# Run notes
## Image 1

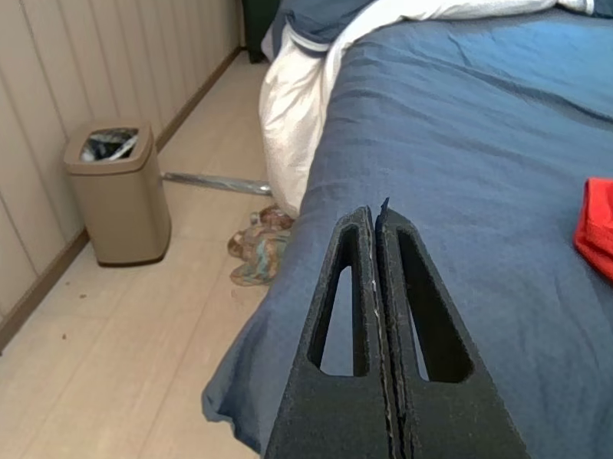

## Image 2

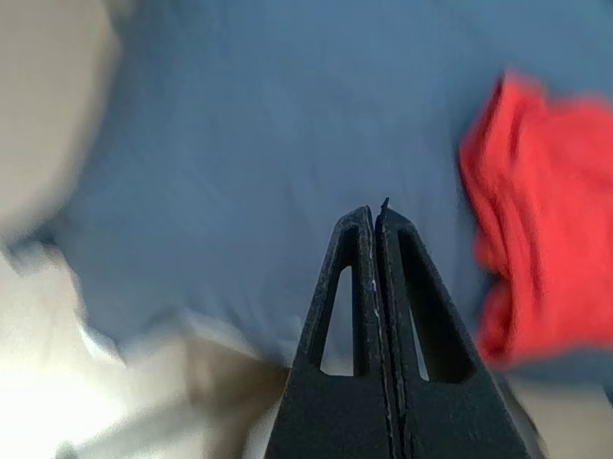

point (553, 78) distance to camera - 0.41 m.
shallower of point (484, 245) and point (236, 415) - Point (484, 245).
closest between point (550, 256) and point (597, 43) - Point (550, 256).
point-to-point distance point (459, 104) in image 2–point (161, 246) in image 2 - 0.23 m.
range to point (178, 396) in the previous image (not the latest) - 1.13 m.
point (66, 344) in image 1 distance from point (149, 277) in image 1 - 0.27 m.
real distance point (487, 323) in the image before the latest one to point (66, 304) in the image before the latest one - 1.24 m.
